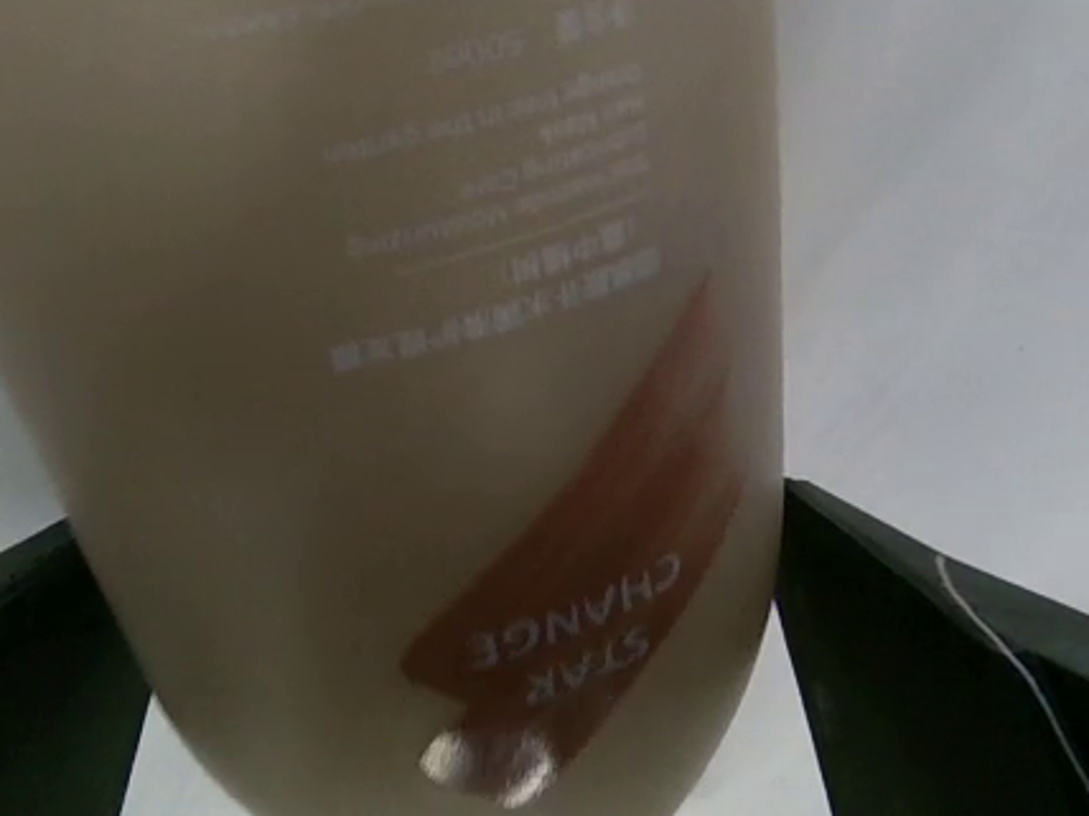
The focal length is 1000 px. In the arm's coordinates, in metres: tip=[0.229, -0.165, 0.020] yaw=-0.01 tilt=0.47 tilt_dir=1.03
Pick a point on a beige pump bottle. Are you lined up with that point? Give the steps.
Beige pump bottle: pixel (324, 97)
Where the gripper would land: (476, 508)
Offset right in the image ~ -0.023 m
Offset up in the image ~ 0.071 m
Image right, in the arm's axes = (cos(yaw), sin(yaw)) = (cos(-0.01), sin(-0.01)) = (1.000, -0.010)
Image up, in the arm's axes = (-sin(yaw), cos(yaw)) = (0.010, 1.000)
Move = offset right * image right + offset up * image up = -0.023 * (1.000, -0.010) + 0.071 * (0.010, 1.000) = (-0.022, 0.071) m
New position = tip + move = (0.229, -0.165) + (-0.022, 0.071) = (0.207, -0.094) m
Length of the move = sqrt((-0.022)**2 + 0.071**2) = 0.074 m
Lined up (within 0.02 m)? 0.074 >= 0.02, so no
